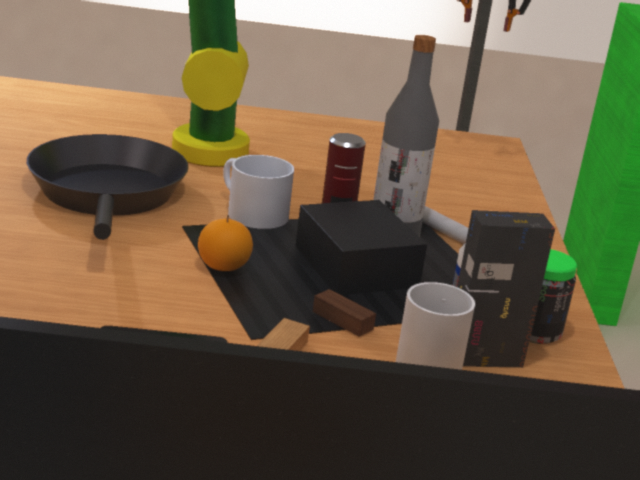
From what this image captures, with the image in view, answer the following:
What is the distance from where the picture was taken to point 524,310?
3.954ft

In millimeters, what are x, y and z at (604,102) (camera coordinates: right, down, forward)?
(852, -412, 3098)

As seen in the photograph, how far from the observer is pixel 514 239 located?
1.161m

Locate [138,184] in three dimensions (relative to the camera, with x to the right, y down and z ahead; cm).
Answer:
(-28.1, -8.6, 159.9)

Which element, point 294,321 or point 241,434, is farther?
point 294,321

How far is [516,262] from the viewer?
46.26 inches

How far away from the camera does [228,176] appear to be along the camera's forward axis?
157.6cm

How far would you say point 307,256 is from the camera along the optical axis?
1.429 metres

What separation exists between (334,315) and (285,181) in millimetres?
288

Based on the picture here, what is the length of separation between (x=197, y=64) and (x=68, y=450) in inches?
31.80

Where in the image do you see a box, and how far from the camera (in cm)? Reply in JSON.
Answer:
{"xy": [360, 246], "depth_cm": 133.9}

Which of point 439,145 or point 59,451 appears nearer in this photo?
point 59,451

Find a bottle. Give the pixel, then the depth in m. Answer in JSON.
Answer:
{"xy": [409, 141], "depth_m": 1.434}

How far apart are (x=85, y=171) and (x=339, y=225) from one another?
1.526 ft

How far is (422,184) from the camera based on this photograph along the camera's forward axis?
147.2 centimetres

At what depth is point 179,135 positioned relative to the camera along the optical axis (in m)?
1.726

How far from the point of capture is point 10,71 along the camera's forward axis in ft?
14.961

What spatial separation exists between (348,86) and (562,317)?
12.289 feet

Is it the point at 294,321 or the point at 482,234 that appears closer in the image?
the point at 482,234
